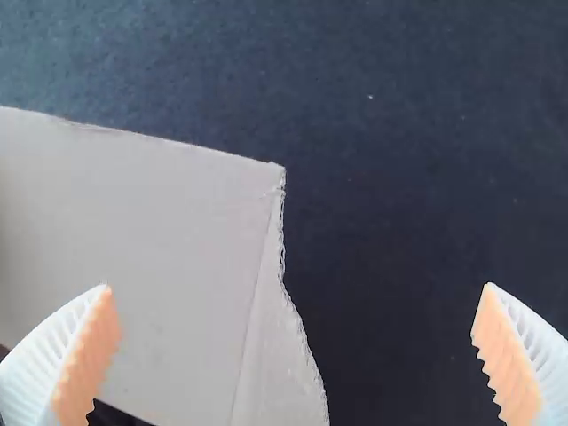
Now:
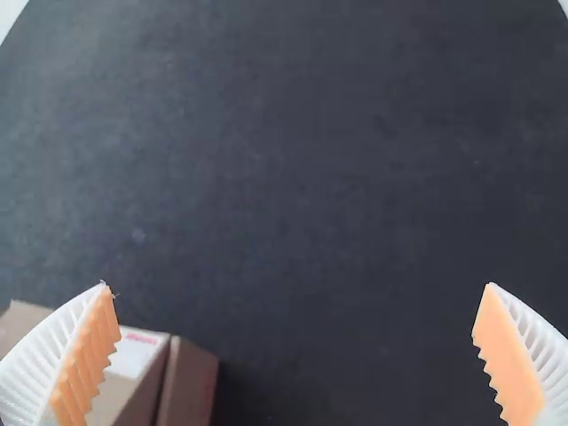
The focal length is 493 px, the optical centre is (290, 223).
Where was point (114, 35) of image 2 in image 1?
out of view
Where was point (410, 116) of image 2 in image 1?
out of view
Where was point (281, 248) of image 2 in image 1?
[392, 264]
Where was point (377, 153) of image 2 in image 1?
[541, 141]
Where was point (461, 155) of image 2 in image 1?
out of view
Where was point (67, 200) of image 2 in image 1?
[56, 105]
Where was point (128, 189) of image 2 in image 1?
[151, 104]
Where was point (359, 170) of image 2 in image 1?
[517, 163]
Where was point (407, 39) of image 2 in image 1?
out of view
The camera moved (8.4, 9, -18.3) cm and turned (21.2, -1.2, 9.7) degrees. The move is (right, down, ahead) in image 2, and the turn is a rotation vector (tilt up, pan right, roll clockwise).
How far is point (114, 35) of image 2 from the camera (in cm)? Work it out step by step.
Match in image 1: out of view, so can't triangulate
Estimated depth ≈ 65.3 cm
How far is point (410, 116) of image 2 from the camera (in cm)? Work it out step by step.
Match in image 1: out of view, so can't triangulate
Estimated depth ≈ 47.7 cm
